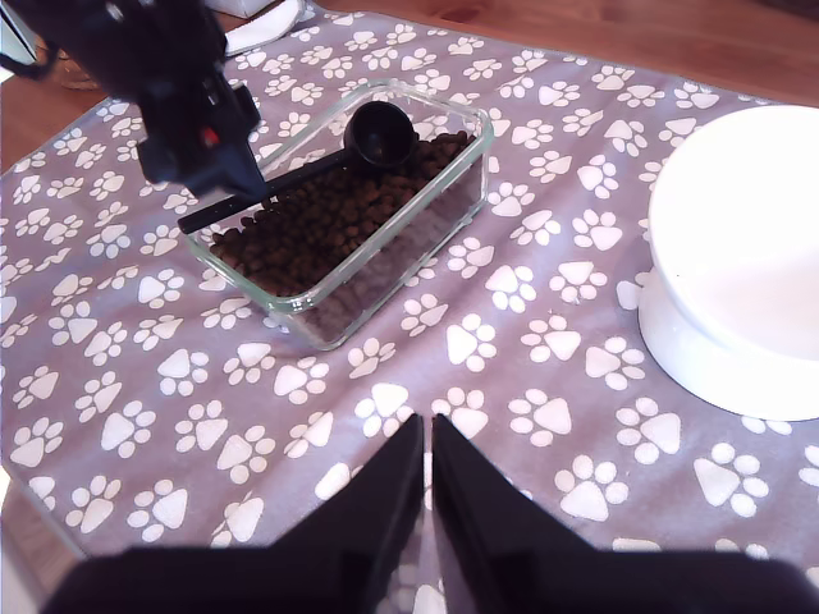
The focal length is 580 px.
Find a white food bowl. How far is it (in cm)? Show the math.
Position in the image: (730, 299)
Opposite edges: (728, 115), (728, 409)
Size in pixels = 409 - 115 = 294 px
True size ~ 14.3 cm
Depth = focal length * true size / size in pixels = 580 * 14.3 / 294 = 28.2 cm
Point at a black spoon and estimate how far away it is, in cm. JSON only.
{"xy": [379, 133], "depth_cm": 39.3}
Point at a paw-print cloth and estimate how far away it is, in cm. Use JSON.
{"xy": [149, 383], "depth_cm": 36.8}
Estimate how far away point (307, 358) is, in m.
0.357
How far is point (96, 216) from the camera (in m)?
0.487
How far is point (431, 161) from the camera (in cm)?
38.3
